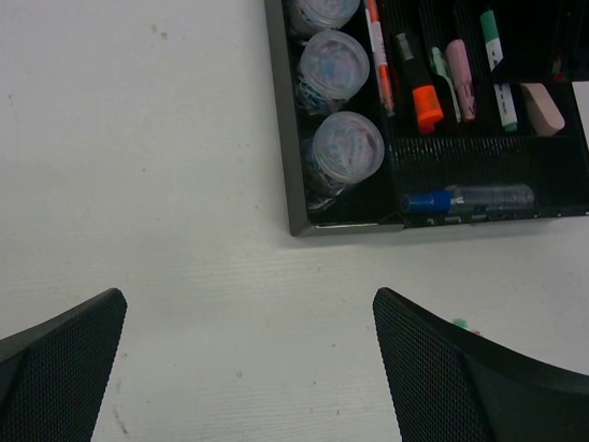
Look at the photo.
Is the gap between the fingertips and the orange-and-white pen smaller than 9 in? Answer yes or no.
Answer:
no
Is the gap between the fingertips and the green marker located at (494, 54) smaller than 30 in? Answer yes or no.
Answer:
yes
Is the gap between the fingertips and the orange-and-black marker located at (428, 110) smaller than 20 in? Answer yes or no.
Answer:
yes
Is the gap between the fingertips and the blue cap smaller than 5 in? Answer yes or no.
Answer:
no
